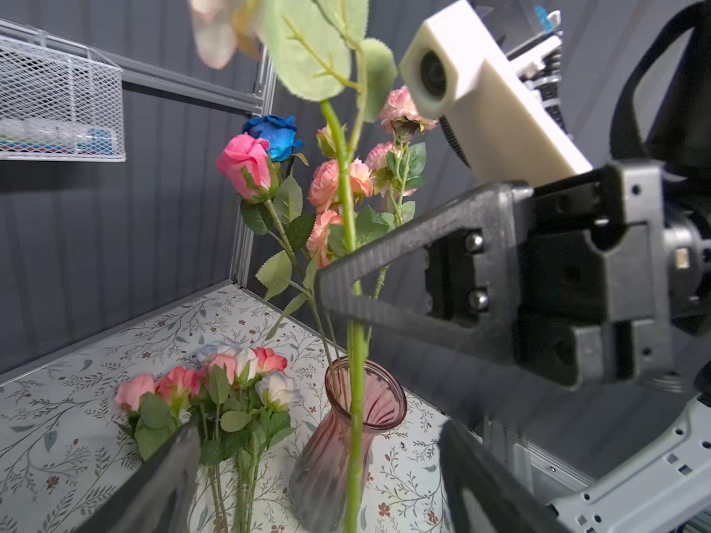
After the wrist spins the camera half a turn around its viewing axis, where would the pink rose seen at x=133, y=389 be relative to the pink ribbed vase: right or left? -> Right.
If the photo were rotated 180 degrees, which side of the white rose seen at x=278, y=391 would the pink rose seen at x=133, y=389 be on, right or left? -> Right.
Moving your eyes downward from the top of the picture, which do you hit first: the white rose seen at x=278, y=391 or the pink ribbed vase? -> The white rose.
